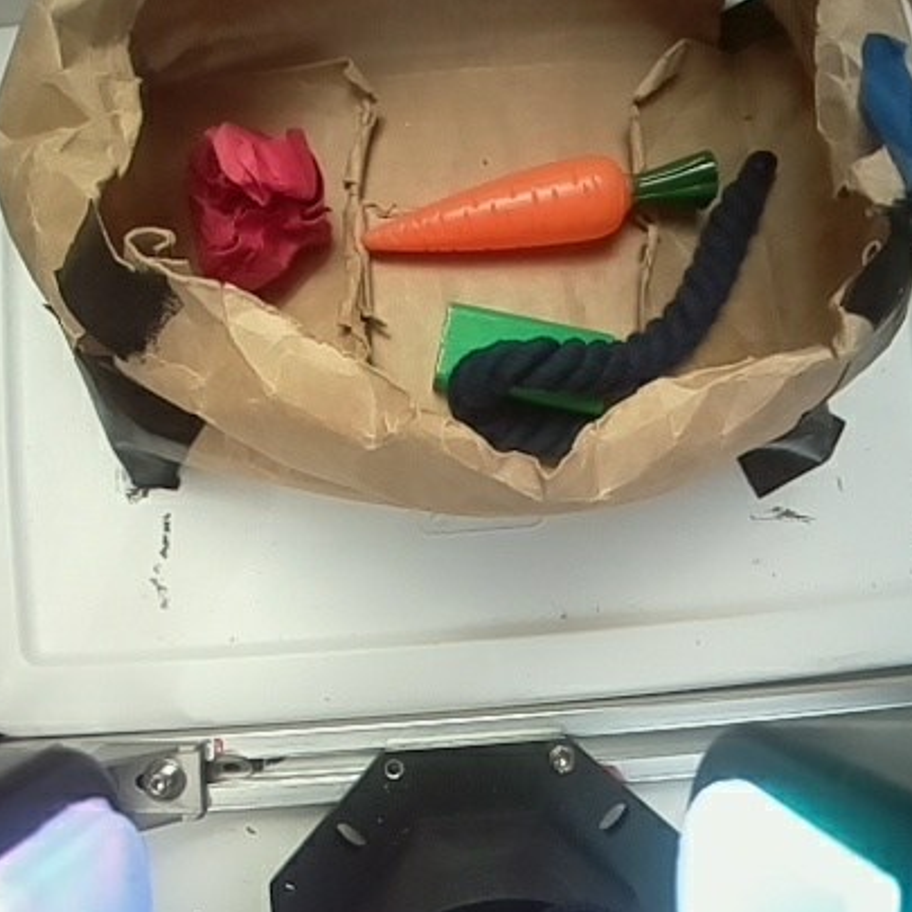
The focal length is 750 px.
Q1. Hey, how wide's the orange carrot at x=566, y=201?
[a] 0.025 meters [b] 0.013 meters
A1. a

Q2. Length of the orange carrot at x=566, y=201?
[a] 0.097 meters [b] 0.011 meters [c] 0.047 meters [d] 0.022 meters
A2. a

